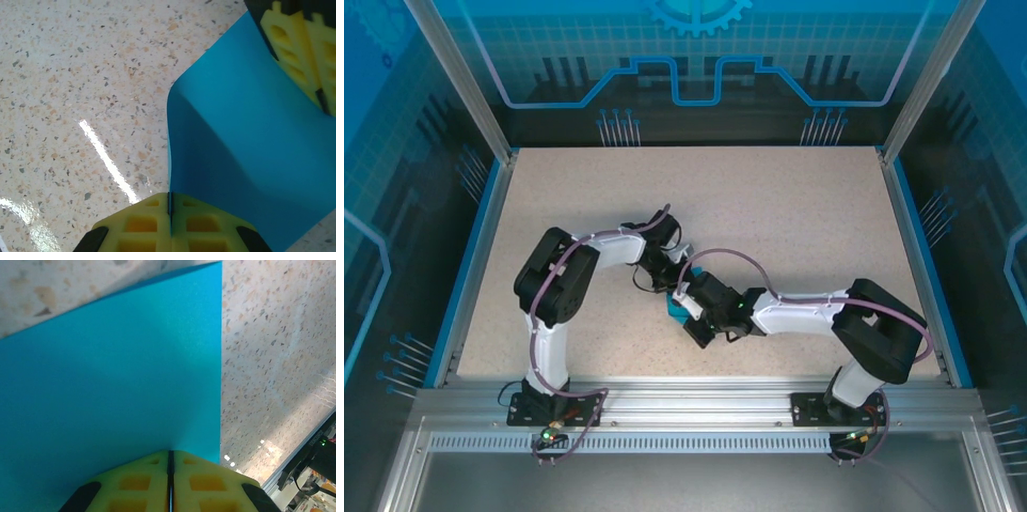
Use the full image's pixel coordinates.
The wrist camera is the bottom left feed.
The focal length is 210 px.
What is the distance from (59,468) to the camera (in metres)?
0.060

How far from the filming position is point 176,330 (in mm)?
62

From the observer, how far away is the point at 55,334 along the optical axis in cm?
4.4

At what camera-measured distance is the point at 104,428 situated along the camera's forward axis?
63 mm

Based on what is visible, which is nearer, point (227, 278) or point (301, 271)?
point (227, 278)

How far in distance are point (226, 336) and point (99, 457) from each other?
65mm

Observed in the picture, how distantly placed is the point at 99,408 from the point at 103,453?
0.059 ft

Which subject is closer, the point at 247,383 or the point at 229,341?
the point at 229,341

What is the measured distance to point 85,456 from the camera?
0.209 feet

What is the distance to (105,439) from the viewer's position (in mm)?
65

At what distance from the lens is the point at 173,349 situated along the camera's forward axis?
0.212ft

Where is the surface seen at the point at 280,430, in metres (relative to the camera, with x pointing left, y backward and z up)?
(-0.114, -0.204, -0.045)

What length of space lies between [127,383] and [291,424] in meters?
0.222

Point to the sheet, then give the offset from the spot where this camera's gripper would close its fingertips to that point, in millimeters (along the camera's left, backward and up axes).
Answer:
(105,375), offset (18, 38, 37)

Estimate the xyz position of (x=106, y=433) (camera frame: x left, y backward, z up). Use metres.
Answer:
(0.019, -0.064, -0.015)

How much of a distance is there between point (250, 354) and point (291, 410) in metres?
0.129

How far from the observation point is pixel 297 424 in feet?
0.787

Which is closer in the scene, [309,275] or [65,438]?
[65,438]
